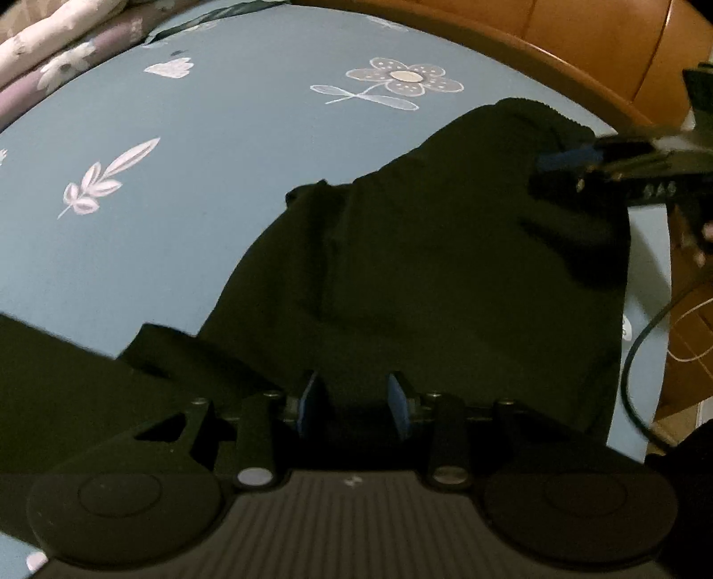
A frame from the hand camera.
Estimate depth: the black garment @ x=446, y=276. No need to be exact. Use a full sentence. In this image, the depth of the black garment @ x=446, y=276 is roughly 19cm.
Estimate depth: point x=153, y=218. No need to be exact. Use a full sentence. In this image, the depth of point x=153, y=218 is roughly 22cm.
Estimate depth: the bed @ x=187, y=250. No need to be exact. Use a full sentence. In this image, the depth of the bed @ x=187, y=250 is roughly 21cm.
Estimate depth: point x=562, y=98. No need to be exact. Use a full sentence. In this image, the depth of point x=562, y=98 is roughly 46cm.
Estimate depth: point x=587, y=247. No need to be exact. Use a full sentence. In this image, the depth of point x=587, y=247 is roughly 21cm.
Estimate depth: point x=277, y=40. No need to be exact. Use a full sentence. In this image, the depth of point x=277, y=40 is roughly 45cm.
